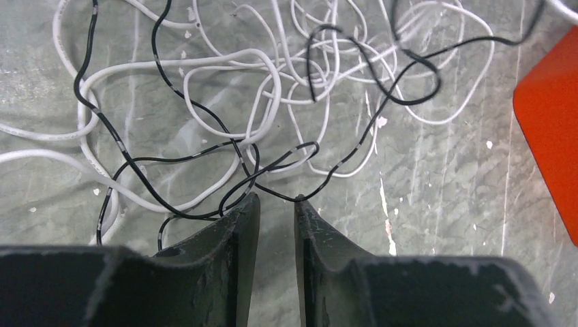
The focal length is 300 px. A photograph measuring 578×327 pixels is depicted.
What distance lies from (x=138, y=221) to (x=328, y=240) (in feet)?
0.30

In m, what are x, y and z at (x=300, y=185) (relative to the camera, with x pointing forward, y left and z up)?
(0.168, -0.007, -0.011)

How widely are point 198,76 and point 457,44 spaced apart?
0.654 feet

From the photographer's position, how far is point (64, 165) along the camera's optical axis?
0.12 m

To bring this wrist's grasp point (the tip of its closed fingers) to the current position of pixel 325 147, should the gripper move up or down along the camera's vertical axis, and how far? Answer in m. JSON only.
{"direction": "up", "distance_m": 0.028}

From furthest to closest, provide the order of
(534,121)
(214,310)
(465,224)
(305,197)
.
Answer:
(534,121), (465,224), (305,197), (214,310)

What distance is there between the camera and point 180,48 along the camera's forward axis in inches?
5.67

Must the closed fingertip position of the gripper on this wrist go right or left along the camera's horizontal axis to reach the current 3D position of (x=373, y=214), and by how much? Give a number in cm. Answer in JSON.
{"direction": "right", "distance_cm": 6.1}

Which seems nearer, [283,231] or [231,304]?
[231,304]

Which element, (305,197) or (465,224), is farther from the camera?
(465,224)

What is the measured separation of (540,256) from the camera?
26.0cm

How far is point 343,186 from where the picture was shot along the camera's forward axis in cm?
17.9

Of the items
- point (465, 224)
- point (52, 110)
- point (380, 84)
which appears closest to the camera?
point (52, 110)

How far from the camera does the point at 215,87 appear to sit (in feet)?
0.49

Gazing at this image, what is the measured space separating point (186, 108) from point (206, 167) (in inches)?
1.21

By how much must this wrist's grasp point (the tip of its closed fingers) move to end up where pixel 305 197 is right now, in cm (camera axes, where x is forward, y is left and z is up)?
(1.3, -1.5, 0.0)

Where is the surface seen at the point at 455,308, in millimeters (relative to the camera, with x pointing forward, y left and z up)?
(30, -17, -15)

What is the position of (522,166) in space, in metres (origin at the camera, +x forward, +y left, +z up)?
(0.255, -0.205, -0.001)

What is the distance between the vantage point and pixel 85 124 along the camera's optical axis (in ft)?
0.42

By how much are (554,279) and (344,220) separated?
24.0 cm

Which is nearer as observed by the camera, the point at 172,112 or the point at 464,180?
the point at 172,112

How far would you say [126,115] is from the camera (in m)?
0.13

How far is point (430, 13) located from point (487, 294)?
23.8 cm

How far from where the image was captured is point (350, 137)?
18.3cm

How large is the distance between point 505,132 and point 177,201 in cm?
26.4

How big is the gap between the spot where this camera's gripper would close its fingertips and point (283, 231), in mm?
24

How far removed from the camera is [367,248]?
7.27 inches
